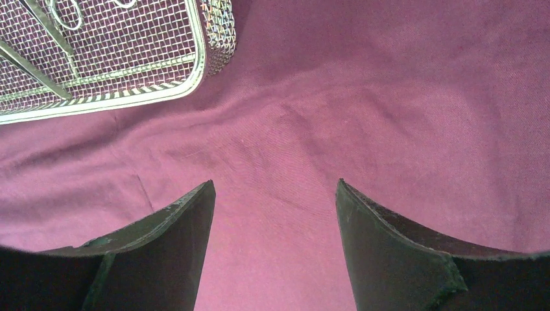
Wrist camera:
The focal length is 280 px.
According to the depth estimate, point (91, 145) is 28.2 centimetres from the camera.
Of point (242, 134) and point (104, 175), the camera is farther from point (104, 175).
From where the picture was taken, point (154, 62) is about 22.7 centimetres away.
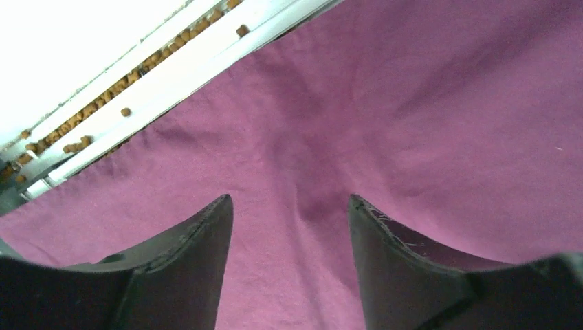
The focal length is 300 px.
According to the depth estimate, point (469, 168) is 17.1 centimetres from the camera.
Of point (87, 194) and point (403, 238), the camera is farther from point (87, 194).
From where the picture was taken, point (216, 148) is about 18.5 centimetres away.
